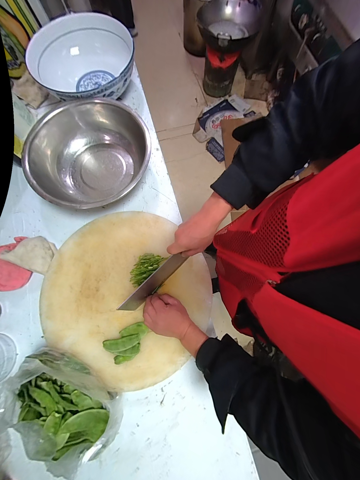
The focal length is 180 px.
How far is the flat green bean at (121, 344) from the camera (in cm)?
44.2
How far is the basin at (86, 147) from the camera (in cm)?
56.2
